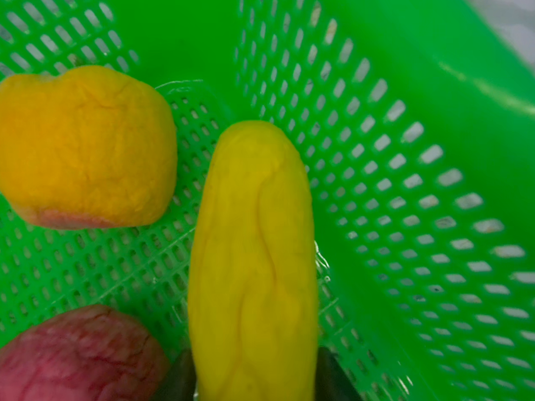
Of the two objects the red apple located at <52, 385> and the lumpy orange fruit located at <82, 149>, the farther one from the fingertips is the lumpy orange fruit.
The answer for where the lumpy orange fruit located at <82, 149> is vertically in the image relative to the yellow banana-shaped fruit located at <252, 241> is up.
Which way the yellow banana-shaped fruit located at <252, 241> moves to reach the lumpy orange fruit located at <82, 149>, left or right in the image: left.
